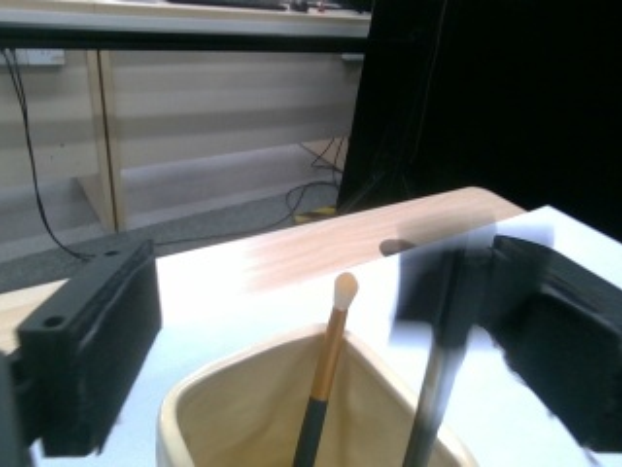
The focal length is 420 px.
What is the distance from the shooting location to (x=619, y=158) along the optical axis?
0.997 meters

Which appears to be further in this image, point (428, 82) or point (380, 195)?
point (380, 195)

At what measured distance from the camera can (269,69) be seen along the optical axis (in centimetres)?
150.4

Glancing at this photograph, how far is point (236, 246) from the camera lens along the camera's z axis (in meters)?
0.424

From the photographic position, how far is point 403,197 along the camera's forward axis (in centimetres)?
162.6

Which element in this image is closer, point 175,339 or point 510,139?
point 175,339

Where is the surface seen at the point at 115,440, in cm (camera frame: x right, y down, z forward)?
(-10.7, 11.4, 22.3)

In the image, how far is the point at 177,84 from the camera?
1.322 m

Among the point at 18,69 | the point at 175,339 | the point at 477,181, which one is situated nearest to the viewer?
the point at 175,339

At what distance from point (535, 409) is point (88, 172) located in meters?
1.339

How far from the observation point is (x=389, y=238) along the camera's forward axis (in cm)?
48.2

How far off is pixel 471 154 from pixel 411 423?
1325mm

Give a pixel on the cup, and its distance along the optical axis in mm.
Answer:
[257, 417], 172 mm

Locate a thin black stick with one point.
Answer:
(434, 372)

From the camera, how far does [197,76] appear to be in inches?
53.01

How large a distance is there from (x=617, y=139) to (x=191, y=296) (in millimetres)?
1050

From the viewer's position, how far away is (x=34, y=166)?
3.716 feet

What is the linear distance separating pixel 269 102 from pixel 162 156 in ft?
1.487

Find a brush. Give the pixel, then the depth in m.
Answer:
[331,341], 0.163 m

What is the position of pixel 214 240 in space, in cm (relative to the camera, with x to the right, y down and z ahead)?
(-36.9, 2.6, 158.3)
